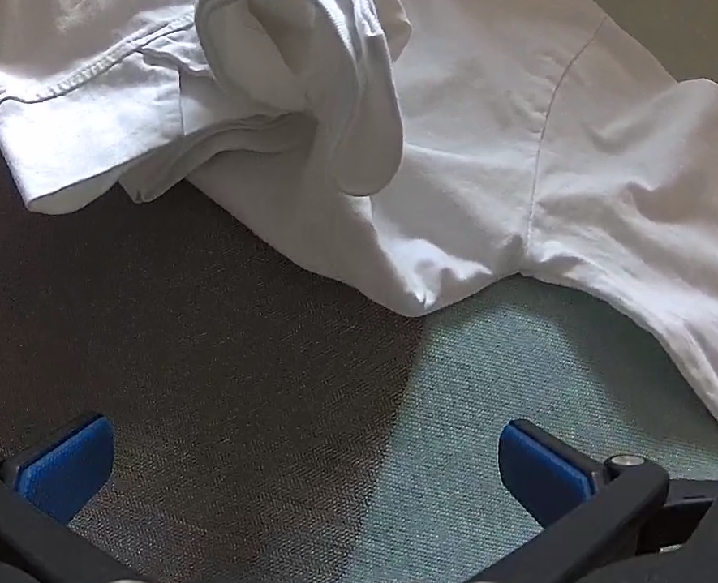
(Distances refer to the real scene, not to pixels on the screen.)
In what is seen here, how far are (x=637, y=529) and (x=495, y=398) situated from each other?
13.2 centimetres

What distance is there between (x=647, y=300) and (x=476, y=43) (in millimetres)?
148

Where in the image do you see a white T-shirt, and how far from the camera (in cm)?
(613, 146), 25.3 cm

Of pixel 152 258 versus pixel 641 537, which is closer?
pixel 641 537

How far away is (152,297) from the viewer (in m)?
0.22

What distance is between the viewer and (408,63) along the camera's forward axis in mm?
266

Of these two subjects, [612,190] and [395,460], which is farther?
[612,190]

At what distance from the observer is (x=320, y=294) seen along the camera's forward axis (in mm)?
223

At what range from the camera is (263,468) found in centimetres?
19.8

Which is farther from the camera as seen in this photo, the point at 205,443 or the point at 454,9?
the point at 454,9

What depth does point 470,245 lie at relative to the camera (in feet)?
0.76

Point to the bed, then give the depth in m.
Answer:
[248,308], 0.219 m

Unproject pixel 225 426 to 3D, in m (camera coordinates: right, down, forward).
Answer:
(-0.046, 0.047, 0.202)

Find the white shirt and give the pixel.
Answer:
(297, 49)

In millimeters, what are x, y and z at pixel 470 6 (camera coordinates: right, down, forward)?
(61, -147, 287)

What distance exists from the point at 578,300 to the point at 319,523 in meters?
0.13

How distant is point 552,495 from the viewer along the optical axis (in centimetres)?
10.8

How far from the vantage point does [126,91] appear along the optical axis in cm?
21.4

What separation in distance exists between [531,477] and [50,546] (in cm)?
9.2

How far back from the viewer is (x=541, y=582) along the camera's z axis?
0.06 metres
